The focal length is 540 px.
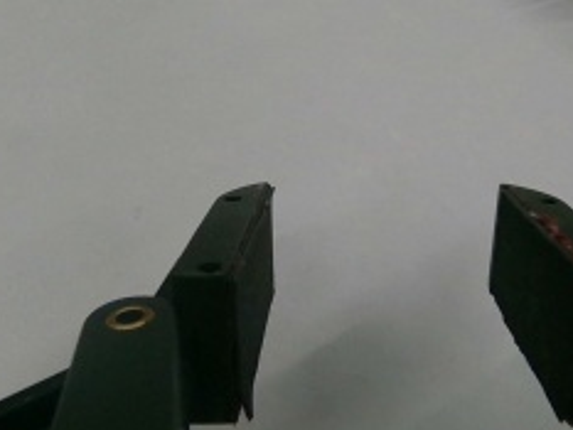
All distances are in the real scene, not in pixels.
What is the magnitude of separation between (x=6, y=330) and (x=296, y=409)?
8.0cm

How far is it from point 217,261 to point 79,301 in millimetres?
93

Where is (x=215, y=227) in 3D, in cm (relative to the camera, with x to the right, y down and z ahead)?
(-1.1, 0.2, 9.0)

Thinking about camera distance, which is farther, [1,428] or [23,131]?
[23,131]

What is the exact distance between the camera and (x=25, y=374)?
142 mm

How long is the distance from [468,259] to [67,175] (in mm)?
138

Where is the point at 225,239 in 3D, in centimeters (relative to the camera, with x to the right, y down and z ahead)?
(-0.9, 0.4, 8.6)

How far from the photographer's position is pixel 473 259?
0.571 feet

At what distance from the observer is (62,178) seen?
18.7 cm

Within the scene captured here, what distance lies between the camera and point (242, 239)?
0.280 feet

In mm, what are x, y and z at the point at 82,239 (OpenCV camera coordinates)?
(-63, 7, 171)

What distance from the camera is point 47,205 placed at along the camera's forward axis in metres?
0.178

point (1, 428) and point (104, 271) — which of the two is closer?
point (1, 428)

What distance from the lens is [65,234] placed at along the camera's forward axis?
17.1cm

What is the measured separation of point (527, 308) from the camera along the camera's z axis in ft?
0.284

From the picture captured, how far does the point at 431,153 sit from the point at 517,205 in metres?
0.116

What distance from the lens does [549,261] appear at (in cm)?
7.9

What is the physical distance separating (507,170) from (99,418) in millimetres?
180

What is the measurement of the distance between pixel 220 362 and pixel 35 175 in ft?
0.445

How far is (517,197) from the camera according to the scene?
0.094m

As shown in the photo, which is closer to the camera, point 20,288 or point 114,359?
point 114,359
